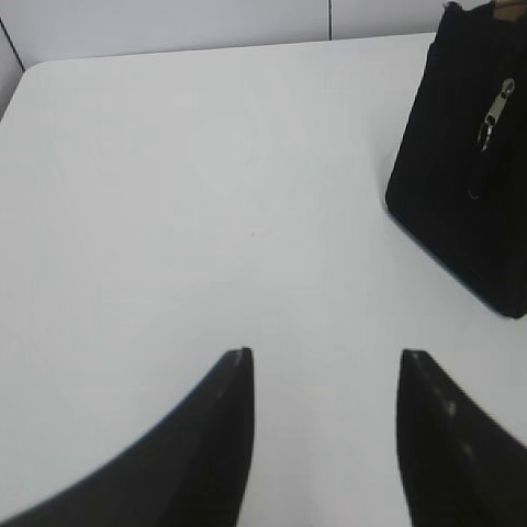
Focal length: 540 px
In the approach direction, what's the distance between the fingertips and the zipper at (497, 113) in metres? approx. 0.263 m
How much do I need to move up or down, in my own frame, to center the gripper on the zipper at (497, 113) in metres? up by 0.026 m
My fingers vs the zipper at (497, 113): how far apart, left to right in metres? right by 0.116 m
